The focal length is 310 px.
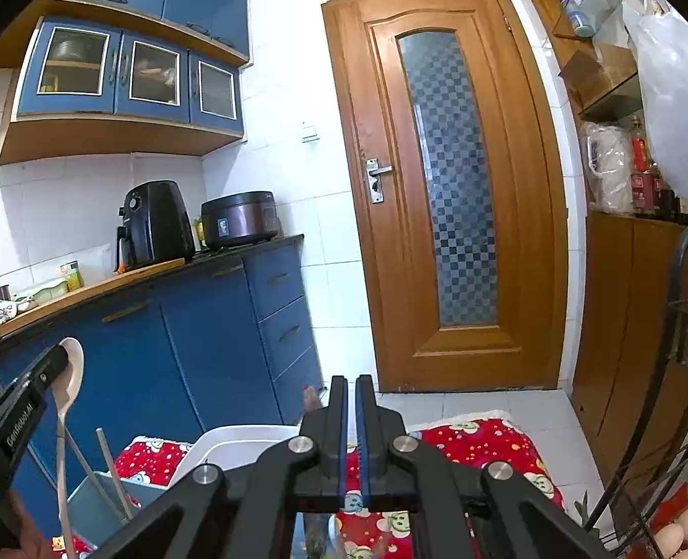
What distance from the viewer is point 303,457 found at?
0.230ft

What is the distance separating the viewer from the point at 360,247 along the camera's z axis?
51.58 inches

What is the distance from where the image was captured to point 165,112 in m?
0.88

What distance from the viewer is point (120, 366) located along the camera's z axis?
53.9 cm

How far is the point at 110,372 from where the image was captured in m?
0.51

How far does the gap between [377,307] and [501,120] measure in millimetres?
946

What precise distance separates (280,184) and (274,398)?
3.041ft

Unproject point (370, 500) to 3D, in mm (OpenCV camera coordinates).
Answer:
(7, 55, 62)

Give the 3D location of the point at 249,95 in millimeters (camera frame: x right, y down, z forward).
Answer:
(-466, -924, 1296)

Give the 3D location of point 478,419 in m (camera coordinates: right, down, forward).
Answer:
(0.172, 0.174, 0.336)

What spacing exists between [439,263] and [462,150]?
46.7 cm

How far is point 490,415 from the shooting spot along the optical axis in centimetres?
34.4

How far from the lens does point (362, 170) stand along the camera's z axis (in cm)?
120.1

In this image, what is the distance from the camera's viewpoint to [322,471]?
0.07 m

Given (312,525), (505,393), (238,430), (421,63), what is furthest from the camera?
(505,393)

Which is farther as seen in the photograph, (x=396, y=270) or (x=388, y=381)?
(x=388, y=381)

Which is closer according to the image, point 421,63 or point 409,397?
point 421,63

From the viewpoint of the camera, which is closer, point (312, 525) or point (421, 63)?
point (312, 525)

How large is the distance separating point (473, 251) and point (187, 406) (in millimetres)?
1133

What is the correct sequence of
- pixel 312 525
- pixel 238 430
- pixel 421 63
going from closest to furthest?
pixel 312 525
pixel 238 430
pixel 421 63

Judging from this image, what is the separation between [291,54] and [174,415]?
1536 mm

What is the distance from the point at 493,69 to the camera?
0.93 m

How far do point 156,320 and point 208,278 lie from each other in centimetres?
22.8
